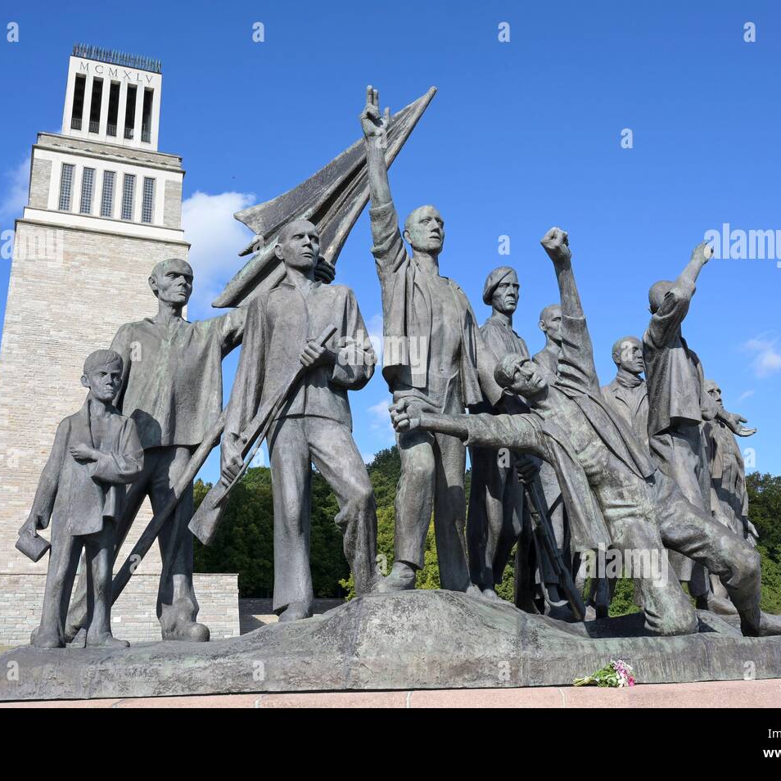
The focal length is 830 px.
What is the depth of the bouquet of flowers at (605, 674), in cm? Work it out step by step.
Opposite edges: (573, 681), (636, 681)
Physical span ≈ 33.4 cm
Span in pixels = 636 − 573 = 63 px
Depth = focal length × physical span ÷ span in pixels = 830 × 33.4 ÷ 63 = 440.0 cm
